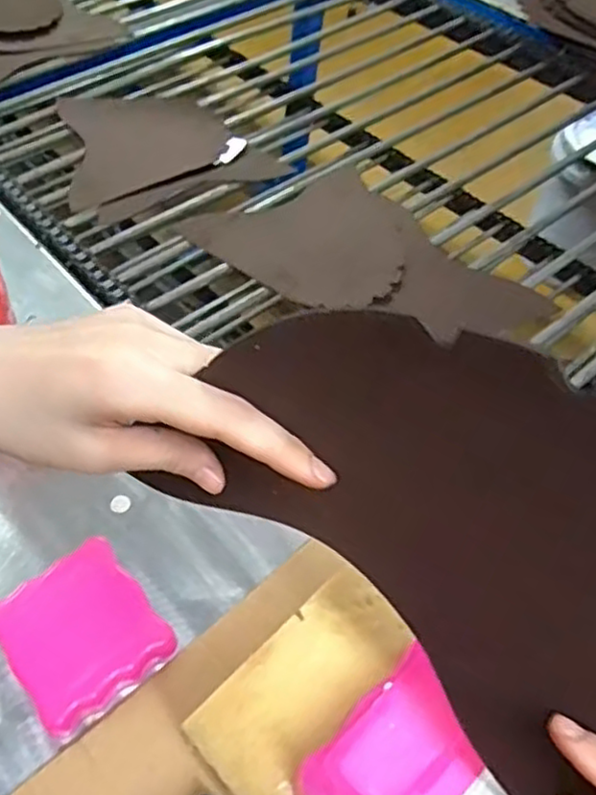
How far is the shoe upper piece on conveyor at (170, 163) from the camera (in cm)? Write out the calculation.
Opposite edges: (68, 197), (291, 168)
Actual size ≈ 29.4 cm
Apparent size = √((291 - 68)² + (197 - 168)²) = 225 px
Focal length ≈ 700 px
Distance = focal length · actual size / apparent size = 700 · 29.4 / 225 = 91.5 cm
